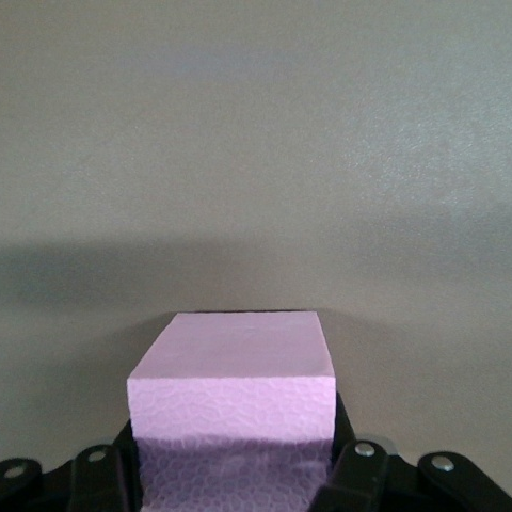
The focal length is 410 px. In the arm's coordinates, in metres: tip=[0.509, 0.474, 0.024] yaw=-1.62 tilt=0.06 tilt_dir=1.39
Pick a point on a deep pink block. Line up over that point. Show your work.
Deep pink block: at (233, 389)
Spot straight below the gripper: (243, 407)
Gap right in the image: about 0.003 m
Gap up in the image: about 0.027 m
Image right, in the arm's axes = (cos(yaw), sin(yaw)) = (cos(-1.62), sin(-1.62)) = (-0.049, -0.999)
Image up, in the arm's axes = (-sin(yaw), cos(yaw)) = (0.999, -0.049)
Move = gap right * image right + gap up * image up = 0.003 * (-0.049, -0.999) + 0.027 * (0.999, -0.049) = (0.027, -0.004) m
Goal = tip + move = (0.509, 0.474) + (0.027, -0.004) = (0.536, 0.470) m
Length of the move = sqrt(0.027^2 + (-0.004)^2) = 0.027 m
Lined up already (within 0.02 m)? 0.027 >= 0.02, so no
